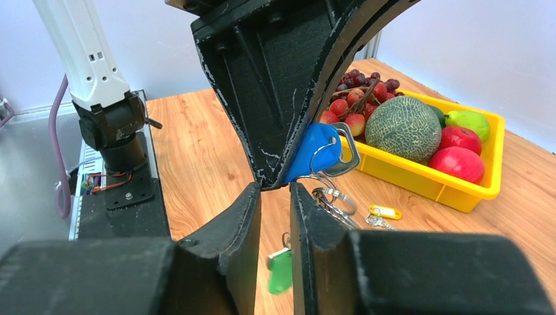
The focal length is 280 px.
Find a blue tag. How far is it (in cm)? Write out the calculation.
Pixel: (321, 132)
Edge pixels: (298, 150), (331, 165)
Apparent size = √((331 - 298)² + (165 - 150)²) = 36 px
Real size ≈ 1.7 cm
Depth = focal length × real size / apparent size = 280 × 1.7 / 36 = 13.2 cm
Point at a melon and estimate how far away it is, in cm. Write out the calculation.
Pixel: (402, 127)
Edge pixels: (371, 114), (440, 138)
Apparent size = √((440 - 371)² + (138 - 114)²) = 73 px
Real size ≈ 11.1 cm
Depth = focal length × real size / apparent size = 280 × 11.1 / 73 = 42.6 cm
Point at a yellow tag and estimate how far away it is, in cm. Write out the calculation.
Pixel: (389, 212)
Edge pixels: (370, 209), (401, 215)
Apparent size = √((401 - 370)² + (215 - 209)²) = 32 px
Real size ≈ 4.7 cm
Depth = focal length × real size / apparent size = 280 × 4.7 / 32 = 41.1 cm
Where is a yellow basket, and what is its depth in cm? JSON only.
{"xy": [452, 191], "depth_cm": 41.4}
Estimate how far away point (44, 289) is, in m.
0.031
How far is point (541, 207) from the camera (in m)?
0.441
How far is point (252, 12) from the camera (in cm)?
11.2
